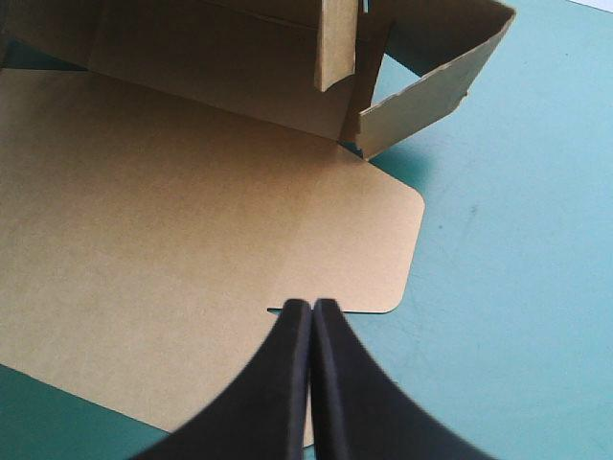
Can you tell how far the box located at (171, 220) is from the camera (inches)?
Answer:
16.2 in
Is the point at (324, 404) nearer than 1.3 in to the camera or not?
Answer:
nope
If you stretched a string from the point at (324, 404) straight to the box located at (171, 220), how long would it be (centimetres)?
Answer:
35.2 cm
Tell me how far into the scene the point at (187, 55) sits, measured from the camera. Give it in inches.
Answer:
20.0 in
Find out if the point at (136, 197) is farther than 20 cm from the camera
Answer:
yep
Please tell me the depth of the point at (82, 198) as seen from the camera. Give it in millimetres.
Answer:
420 mm
